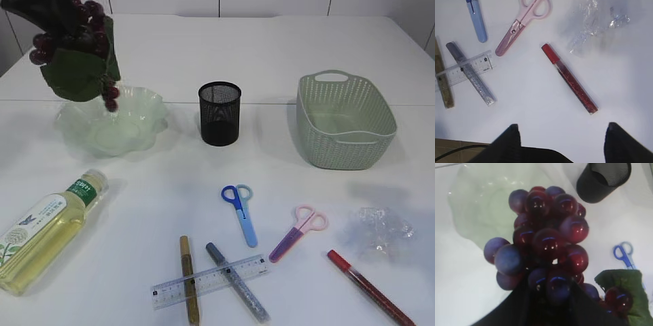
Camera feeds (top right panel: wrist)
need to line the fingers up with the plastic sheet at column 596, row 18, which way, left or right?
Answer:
right
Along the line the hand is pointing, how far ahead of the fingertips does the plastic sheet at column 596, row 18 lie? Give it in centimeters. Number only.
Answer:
21.3
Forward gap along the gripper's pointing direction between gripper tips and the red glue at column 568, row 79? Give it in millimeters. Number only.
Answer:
192
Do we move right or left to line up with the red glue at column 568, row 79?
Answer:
right
